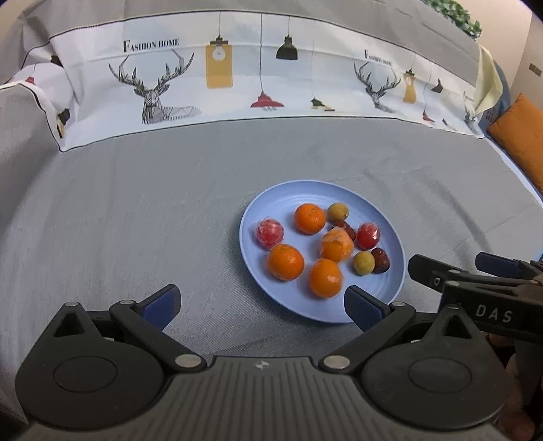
> Hey, which is nearer the camera, the blue plate at (x=278, y=203) or the small orange fruit at (x=285, y=262)?
The small orange fruit
> Before the grasp: does the small orange fruit at (x=285, y=262) fit within a 2.3 centimetres grip aperture? Return a boolean.
False
> From where this photo was taken, how far away is the grey bed cover at (x=104, y=222)?
27.6 centimetres
